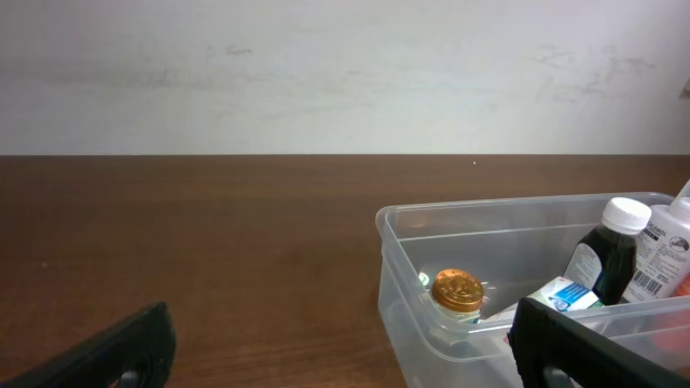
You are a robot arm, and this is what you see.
lateral move to align with the container at 507,238: 15.9 cm to the right
forward fingertip travel left to the container at 507,238: 21.9 cm
L/R offset from the fingertips to the white bottle: 29.0 cm to the right
L/R of the white cap at 626,217 w.r.t. gripper: Right
